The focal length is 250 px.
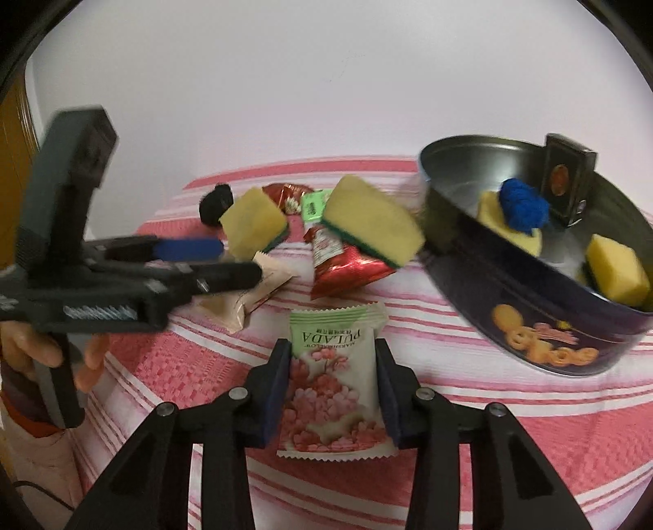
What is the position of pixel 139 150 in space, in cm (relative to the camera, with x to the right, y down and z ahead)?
(-53.6, -36.1, 48.3)

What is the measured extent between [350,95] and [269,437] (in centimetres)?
43.2

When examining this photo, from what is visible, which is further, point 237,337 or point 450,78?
point 450,78

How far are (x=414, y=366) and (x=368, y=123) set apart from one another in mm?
375

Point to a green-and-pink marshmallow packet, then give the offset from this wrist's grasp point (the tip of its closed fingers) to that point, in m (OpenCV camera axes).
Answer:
(332,383), offset (0.000, 0.008, -0.028)

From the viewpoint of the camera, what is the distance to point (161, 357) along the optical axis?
0.609ft

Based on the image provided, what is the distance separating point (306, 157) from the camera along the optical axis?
43.3 centimetres

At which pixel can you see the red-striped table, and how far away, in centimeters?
(509,391), 11.4 centimeters

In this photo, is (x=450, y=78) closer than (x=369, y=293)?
No

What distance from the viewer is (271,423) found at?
73 mm

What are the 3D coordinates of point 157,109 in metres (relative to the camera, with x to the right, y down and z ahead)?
(-0.411, -0.402, 0.386)

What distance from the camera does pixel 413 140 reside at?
353mm

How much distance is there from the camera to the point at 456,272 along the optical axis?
0.148 metres

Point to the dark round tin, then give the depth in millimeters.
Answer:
(529, 318), 104 millimeters

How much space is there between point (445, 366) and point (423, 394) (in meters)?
0.078

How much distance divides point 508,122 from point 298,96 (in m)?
0.351

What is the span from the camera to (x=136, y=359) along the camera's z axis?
0.187 meters

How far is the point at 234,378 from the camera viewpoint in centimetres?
16.3

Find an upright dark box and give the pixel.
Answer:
(567, 184)

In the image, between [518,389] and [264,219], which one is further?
[264,219]

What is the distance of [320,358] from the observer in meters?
0.110
